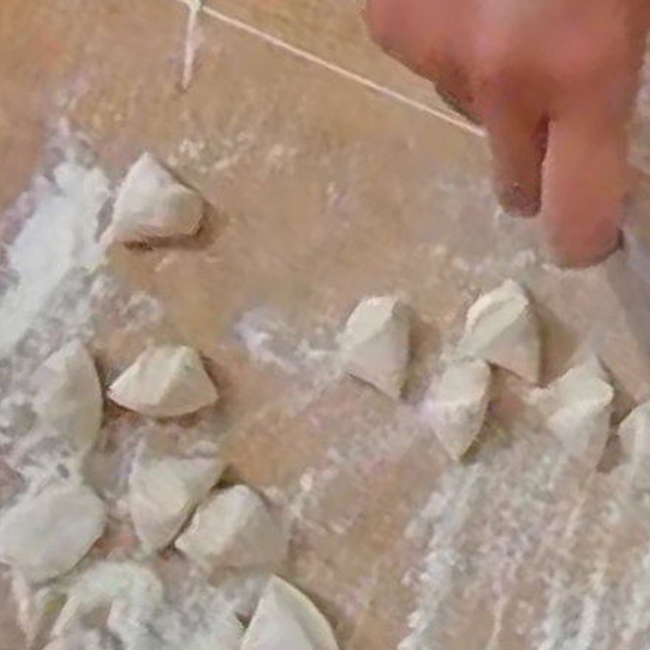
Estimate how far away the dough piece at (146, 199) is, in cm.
37.7
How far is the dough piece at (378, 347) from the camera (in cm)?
36.7
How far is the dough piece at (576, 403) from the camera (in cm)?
36.6
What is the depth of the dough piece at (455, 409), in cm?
36.1
